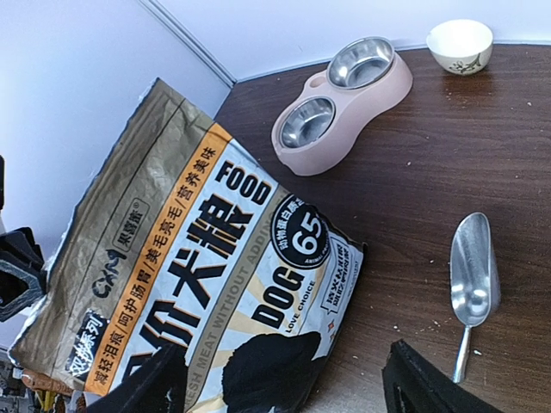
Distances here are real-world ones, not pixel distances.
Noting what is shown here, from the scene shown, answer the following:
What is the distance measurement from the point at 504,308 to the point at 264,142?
0.531 metres

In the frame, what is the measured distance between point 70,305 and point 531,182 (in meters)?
0.489

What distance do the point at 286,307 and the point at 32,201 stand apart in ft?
2.152

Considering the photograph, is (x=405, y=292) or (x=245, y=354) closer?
(x=245, y=354)

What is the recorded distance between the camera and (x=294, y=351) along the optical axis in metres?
0.240

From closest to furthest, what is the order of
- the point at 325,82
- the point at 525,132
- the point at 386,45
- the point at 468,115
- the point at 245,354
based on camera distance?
1. the point at 245,354
2. the point at 525,132
3. the point at 468,115
4. the point at 386,45
5. the point at 325,82

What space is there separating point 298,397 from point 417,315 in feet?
0.544

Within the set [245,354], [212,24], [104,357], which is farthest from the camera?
[212,24]

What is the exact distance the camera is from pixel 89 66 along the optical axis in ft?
1.889

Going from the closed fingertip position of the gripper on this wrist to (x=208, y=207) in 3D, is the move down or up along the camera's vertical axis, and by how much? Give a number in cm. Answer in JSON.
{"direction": "up", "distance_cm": 5.2}

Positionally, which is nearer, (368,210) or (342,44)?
(368,210)

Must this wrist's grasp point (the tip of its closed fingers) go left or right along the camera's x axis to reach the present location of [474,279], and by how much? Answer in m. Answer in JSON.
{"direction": "right", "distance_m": 0.200}

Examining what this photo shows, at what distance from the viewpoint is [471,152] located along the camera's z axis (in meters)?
0.342

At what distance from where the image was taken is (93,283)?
17.1 centimetres

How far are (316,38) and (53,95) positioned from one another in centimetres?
65.2

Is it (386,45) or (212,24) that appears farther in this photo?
(212,24)

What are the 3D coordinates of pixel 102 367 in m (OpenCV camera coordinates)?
(-0.132, 0.122, 0.167)

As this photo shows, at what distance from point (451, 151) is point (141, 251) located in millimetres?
398

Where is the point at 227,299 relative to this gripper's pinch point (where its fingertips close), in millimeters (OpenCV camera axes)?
(-43, 21, 129)

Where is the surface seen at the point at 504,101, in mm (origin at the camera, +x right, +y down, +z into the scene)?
(344, -157, 337)

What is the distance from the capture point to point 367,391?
0.283 meters

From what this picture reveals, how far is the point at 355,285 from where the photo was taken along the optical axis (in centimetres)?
35.9

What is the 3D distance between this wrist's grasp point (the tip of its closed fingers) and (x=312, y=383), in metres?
0.251

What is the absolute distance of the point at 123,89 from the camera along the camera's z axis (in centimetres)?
65.9

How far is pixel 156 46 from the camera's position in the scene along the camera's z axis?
2.312 ft

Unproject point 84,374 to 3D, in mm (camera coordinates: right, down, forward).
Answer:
(-146, 128, 159)

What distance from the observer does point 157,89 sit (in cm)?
19.2
